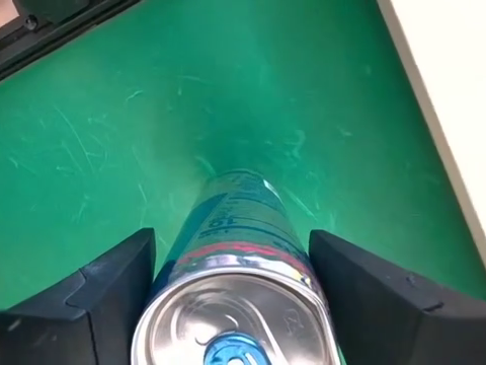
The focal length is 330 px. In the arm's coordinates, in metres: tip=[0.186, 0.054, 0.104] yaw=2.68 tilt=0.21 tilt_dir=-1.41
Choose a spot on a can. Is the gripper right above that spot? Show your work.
Can: at (232, 294)
Going straight down, the gripper lands at: (232, 243)
Offset right in the image ≈ 0.001 m
Offset up in the image ≈ 0.000 m
Image right, in the arm's axes = (cos(yaw), sin(yaw)) = (cos(2.68), sin(2.68)) = (-0.895, 0.445)
Image up, in the arm's axes = (-sin(yaw), cos(yaw)) = (-0.445, -0.895)
Move = offset right * image right + offset up * image up = 0.001 * (-0.895, 0.445) + 0.000 * (-0.445, -0.895) = (-0.001, 0.000) m
New position = tip + move = (0.186, 0.054) + (-0.001, 0.000) = (0.185, 0.054) m
Distance to move = sqrt((-0.001)^2 + 0.000^2) = 0.001 m
Lined up (within 0.02 m)? 0.001 < 0.02, so yes
